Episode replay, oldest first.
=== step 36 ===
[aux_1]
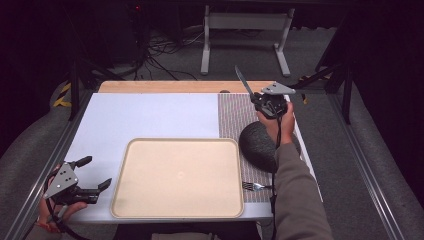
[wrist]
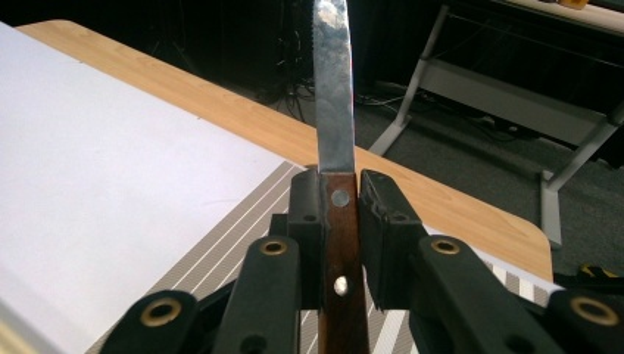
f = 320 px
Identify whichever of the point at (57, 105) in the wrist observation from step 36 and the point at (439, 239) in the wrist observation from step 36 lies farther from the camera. the point at (57, 105) in the wrist observation from step 36
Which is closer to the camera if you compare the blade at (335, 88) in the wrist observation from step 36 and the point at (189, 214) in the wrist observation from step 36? the blade at (335, 88) in the wrist observation from step 36
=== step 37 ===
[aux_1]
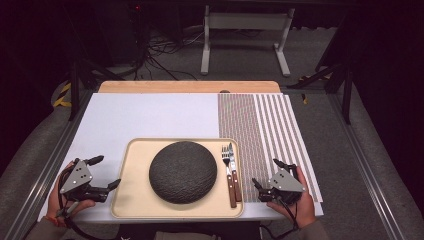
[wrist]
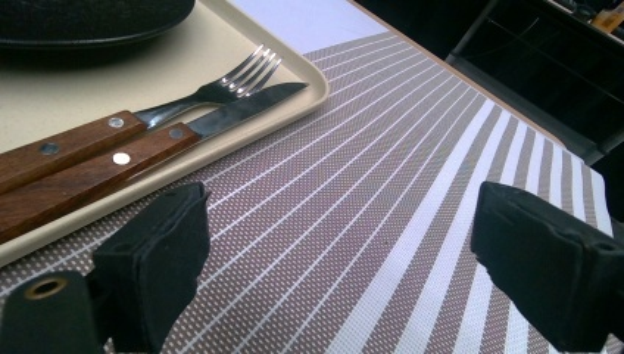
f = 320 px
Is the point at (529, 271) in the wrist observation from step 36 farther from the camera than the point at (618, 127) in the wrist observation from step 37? no
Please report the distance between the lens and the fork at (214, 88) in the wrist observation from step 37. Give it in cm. around 19.1 cm
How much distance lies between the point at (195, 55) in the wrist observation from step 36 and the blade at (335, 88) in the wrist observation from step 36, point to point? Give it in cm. around 153.5 cm
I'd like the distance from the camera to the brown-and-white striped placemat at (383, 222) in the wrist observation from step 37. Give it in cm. around 18.1 cm
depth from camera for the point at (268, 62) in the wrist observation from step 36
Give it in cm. around 153.6 cm
